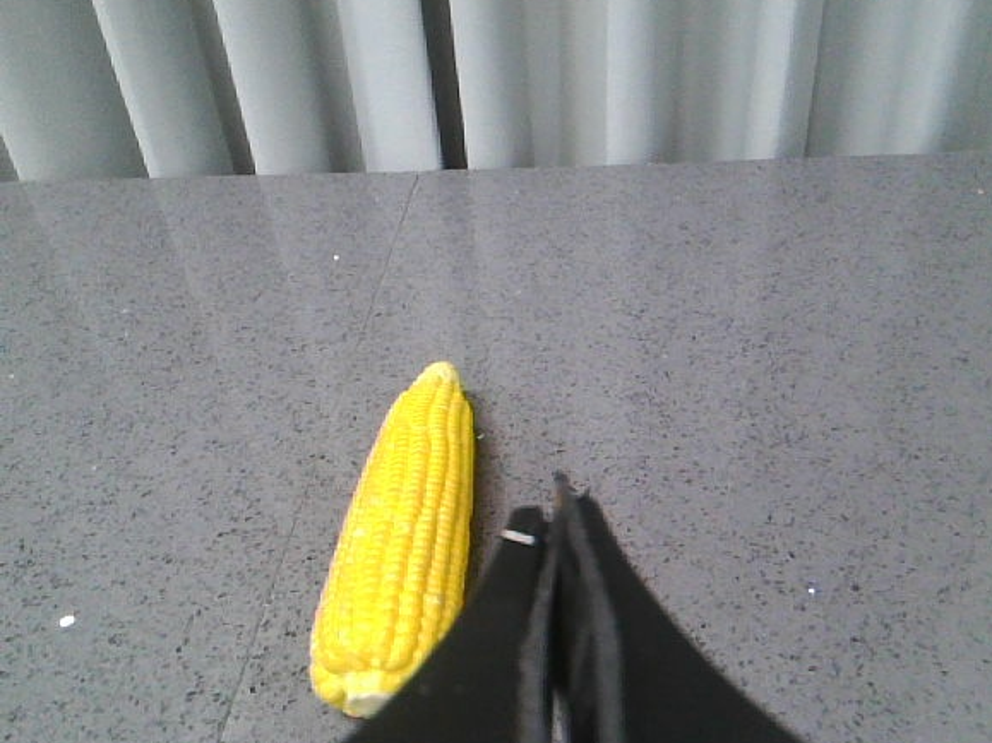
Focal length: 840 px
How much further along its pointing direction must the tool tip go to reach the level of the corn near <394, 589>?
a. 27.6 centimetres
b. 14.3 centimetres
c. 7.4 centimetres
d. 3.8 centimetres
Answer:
b. 14.3 centimetres
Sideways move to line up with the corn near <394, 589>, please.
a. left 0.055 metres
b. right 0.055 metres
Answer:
a. left 0.055 metres
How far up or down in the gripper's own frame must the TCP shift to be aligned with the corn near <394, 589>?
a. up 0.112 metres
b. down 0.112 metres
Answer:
b. down 0.112 metres
